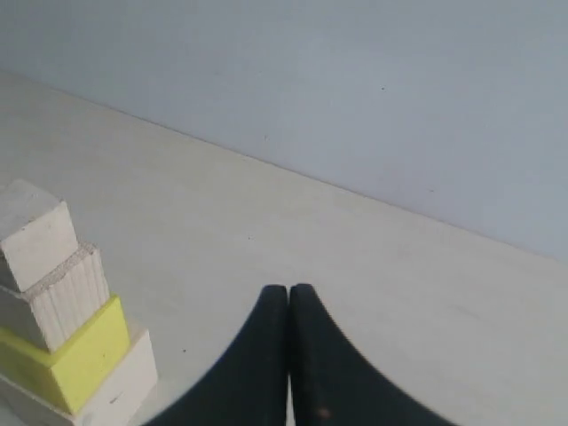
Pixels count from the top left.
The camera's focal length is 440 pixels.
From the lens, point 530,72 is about 17 in away.
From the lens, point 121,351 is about 13 in away.
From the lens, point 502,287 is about 21 in away.
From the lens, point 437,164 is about 22 in away.
